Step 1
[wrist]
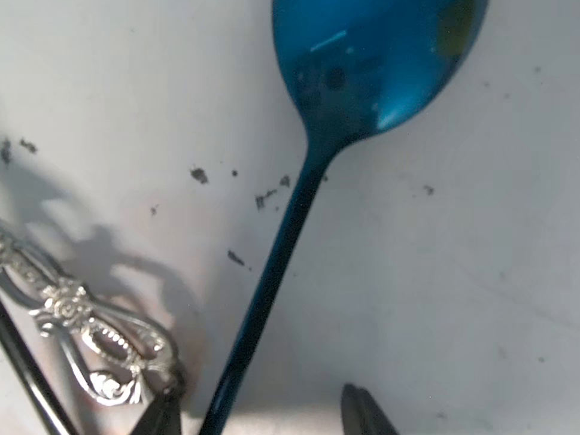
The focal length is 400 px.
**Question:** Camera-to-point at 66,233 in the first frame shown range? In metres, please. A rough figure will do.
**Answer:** 0.10

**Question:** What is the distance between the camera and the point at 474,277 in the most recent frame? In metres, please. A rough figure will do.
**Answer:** 0.10

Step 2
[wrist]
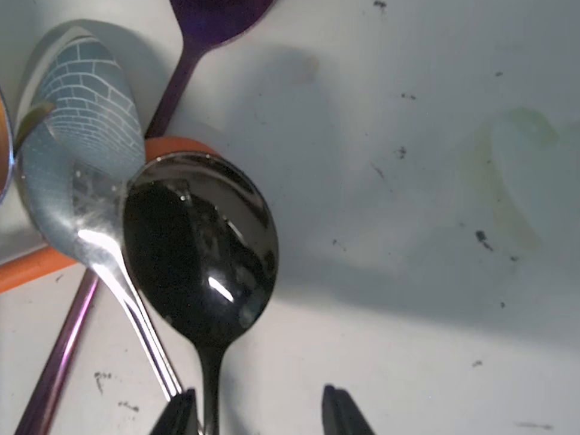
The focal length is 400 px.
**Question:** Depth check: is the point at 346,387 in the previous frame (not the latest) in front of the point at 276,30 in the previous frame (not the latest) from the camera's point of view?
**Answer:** Nope

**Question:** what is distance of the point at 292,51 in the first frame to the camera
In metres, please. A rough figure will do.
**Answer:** 0.07

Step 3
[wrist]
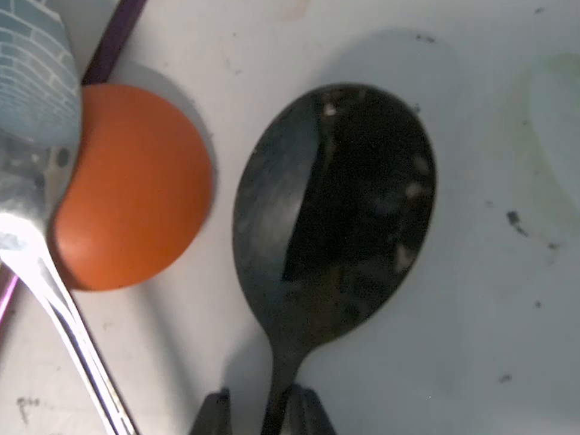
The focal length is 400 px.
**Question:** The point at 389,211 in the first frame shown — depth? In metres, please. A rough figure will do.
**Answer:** 0.09

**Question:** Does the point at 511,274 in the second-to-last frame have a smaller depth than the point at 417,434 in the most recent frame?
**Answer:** Nope

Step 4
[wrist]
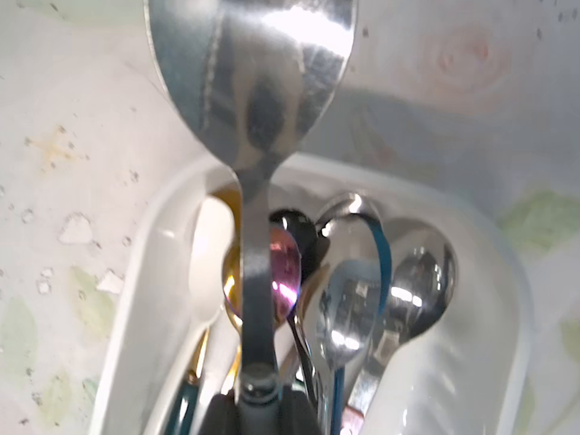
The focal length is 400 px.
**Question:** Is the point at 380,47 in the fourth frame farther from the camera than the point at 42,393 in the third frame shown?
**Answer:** Yep

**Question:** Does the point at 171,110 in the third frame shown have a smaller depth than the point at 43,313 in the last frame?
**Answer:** Yep

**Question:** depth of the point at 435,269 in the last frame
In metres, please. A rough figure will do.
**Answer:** 0.23

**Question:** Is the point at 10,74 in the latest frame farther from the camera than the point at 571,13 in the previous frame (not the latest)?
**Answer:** Yep

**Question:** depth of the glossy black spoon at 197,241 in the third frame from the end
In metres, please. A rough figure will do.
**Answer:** 0.09

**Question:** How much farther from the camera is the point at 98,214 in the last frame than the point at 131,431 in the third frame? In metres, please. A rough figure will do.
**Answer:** 0.13

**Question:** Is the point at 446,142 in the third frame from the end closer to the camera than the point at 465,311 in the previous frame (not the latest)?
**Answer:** Nope

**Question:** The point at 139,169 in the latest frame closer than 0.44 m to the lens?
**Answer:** Yep

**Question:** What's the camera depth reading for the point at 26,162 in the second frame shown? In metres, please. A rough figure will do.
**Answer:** 0.11

